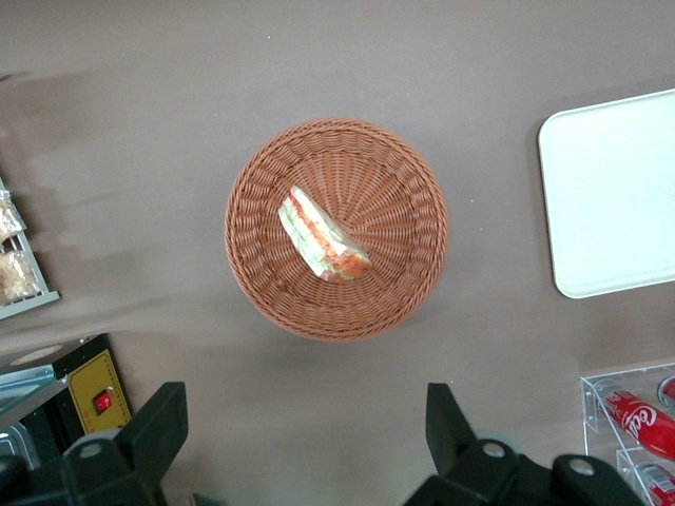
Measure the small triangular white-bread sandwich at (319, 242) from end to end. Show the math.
Physical span ≈ 13.4 cm
Endpoints: (282, 204), (354, 278)
Span in the image = sqrt((354 - 282)^2 + (278 - 204)^2) = 103 px
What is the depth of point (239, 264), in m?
0.543
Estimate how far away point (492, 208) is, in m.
0.579
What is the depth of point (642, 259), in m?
0.586
